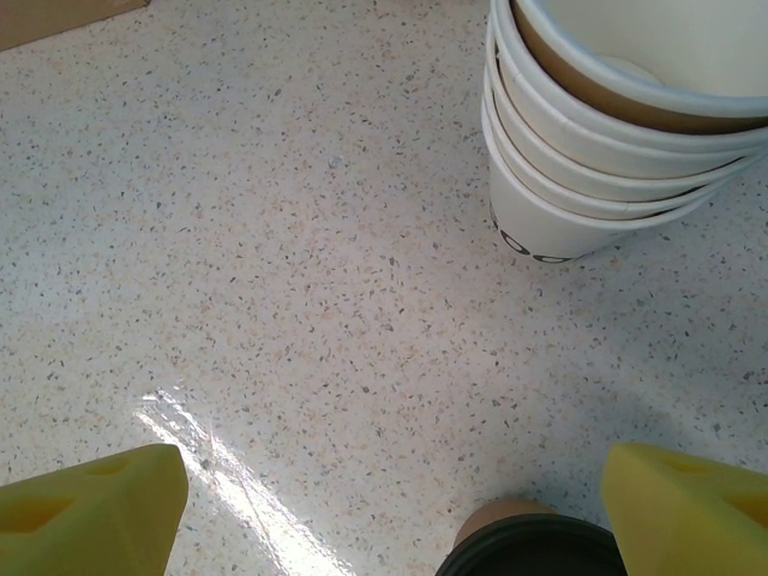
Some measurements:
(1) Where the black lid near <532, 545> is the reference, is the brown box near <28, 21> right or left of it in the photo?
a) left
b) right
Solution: a
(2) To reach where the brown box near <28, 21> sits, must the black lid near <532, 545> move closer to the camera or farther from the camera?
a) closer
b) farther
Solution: b
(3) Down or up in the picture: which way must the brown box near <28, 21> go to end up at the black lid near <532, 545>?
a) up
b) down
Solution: b
